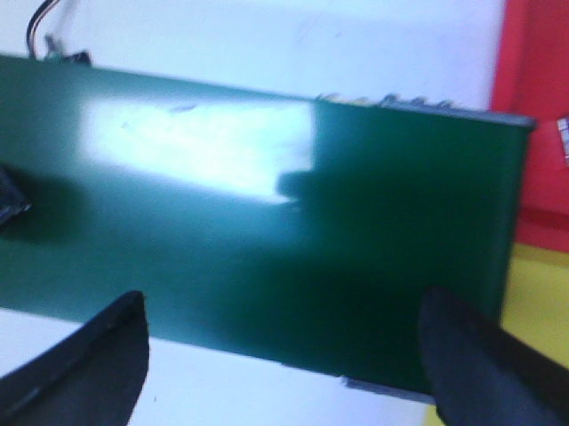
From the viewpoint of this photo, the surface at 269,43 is 30.1 cm away.
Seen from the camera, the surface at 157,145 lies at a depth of 23.7 cm.
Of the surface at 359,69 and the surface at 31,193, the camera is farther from the surface at 359,69.
